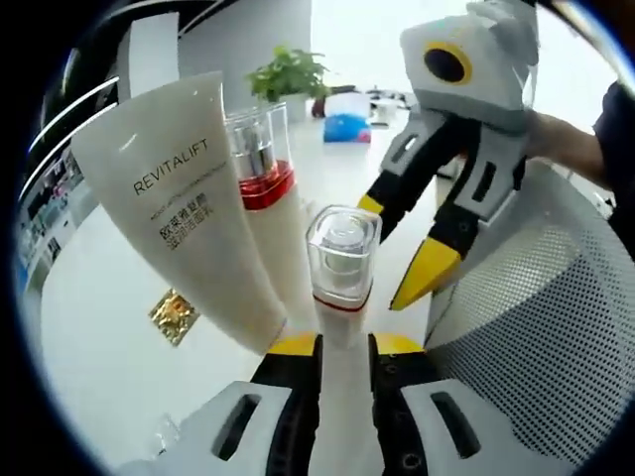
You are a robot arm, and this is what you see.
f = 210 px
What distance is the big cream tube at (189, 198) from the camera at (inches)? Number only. 2
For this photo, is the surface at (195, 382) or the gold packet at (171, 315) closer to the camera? surface at (195, 382)
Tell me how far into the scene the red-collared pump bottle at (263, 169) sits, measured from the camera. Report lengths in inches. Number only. 4
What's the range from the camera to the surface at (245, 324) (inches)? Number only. 4
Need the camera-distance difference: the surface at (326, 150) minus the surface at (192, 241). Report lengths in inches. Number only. 17
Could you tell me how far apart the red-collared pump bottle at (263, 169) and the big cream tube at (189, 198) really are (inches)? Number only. 2
